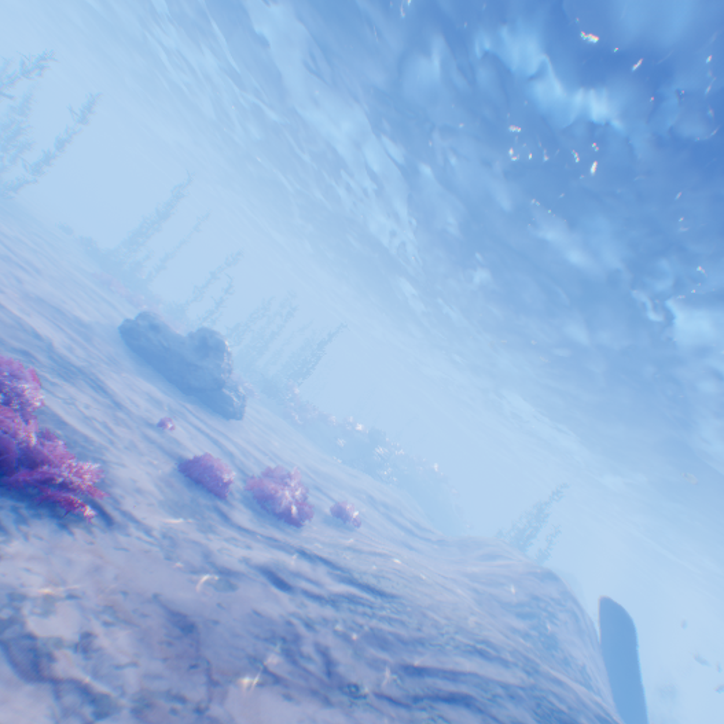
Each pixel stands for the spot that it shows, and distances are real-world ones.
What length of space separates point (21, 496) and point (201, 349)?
1173 cm

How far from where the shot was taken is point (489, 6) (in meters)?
10.9

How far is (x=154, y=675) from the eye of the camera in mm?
3883

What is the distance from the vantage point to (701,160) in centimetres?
1005

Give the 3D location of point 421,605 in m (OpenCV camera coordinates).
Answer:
(1.04, 4.21, 7.35)

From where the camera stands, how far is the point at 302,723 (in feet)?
13.1

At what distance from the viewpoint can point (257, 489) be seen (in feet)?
34.0

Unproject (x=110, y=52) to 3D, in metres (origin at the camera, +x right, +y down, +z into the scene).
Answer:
(-19.43, -23.96, 36.54)

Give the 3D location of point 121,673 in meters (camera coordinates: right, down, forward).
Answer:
(-2.05, 2.67, 3.74)

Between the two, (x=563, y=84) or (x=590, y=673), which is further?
(x=563, y=84)

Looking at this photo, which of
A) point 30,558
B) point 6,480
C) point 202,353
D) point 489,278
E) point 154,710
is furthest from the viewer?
point 489,278

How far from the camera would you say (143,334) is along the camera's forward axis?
50.4ft

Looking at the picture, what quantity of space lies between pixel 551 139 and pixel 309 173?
59.1 feet

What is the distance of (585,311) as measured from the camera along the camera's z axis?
18246mm

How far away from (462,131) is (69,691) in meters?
16.5

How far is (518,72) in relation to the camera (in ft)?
38.5

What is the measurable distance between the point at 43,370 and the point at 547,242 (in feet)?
52.1

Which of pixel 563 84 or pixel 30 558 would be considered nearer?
pixel 30 558

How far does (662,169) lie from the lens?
10.9m

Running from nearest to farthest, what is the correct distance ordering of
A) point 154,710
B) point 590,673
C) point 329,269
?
1. point 154,710
2. point 590,673
3. point 329,269

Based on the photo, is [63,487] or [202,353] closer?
[63,487]

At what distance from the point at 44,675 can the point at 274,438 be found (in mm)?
16312

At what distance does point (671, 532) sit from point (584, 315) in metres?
28.8
